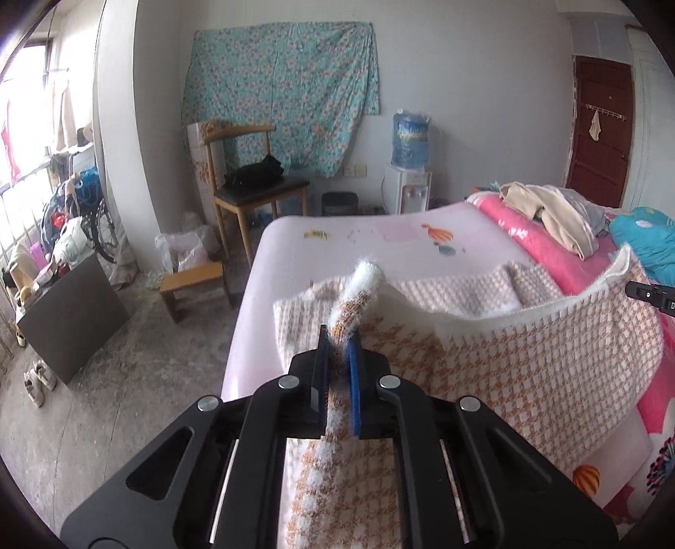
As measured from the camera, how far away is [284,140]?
1573 millimetres

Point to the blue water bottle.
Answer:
(411, 137)

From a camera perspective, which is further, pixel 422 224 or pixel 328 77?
pixel 328 77

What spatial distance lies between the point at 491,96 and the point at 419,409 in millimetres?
2352

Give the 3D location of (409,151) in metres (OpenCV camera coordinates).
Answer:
(0.467, -0.782, 1.549)

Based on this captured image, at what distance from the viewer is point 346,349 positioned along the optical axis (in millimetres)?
106

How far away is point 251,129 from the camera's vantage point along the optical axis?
119.9 centimetres

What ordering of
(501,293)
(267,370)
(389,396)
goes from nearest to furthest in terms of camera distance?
(389,396) < (267,370) < (501,293)

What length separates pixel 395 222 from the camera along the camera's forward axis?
643 millimetres

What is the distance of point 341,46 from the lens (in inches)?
48.94

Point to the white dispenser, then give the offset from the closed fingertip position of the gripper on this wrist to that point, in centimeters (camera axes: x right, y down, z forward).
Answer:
(408, 191), offset (47.4, -57.1, 154.6)

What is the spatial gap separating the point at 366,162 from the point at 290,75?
0.83 meters

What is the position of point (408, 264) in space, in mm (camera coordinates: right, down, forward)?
(133, -10, 489)

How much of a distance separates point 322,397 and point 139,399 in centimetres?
102.6

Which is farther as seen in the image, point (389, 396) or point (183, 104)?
point (183, 104)

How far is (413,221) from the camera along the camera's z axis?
2.133 ft

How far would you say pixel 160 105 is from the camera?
1021 millimetres

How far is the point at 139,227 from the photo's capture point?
1.16 meters

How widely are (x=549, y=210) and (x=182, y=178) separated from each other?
1.85 m
